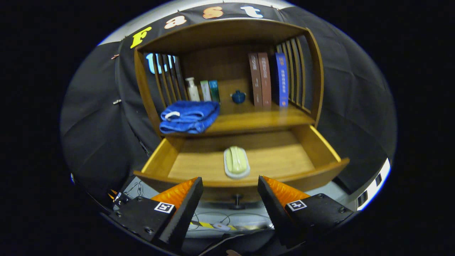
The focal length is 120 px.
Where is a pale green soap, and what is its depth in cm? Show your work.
Pixel: (237, 159)
Edges: (224, 165), (248, 159)
Span in the image = √((248 − 224)² + (165 − 159)²) = 25 px
True span ≈ 7.7 cm
Distance = focal length × true span ÷ span in the image = 120 × 7.7 ÷ 25 = 37.0 cm
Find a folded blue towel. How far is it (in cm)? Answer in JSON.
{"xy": [189, 117], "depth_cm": 34.6}
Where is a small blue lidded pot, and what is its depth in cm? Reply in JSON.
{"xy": [238, 97], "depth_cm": 50.8}
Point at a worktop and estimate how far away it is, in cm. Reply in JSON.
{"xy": [256, 118], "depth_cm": 37.3}
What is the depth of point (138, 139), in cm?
114.5
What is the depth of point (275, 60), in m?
0.351
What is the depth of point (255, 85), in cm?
42.9
